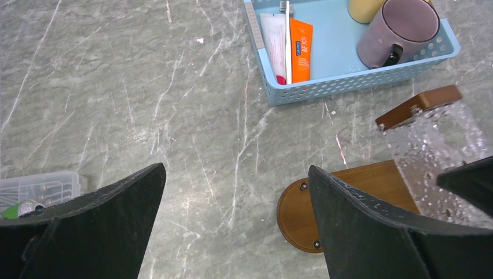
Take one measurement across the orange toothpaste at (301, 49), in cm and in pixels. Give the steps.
Physical span ~ 3.1 cm
Opposite edges: (292, 50), (310, 49)
Span in pixels = sqrt((310 - 292)**2 + (50 - 49)**2) = 18 px
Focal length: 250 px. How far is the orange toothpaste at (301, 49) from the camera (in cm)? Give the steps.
Depth = focal length * physical span / span in pixels = 250 * 3.1 / 18 = 43.1 cm
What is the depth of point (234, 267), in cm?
34.7
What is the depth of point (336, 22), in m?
0.463
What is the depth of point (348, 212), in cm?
9.2
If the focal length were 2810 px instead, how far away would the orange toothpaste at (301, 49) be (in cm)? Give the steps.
Depth = focal length * physical span / span in pixels = 2810 * 3.1 / 18 = 483.9 cm
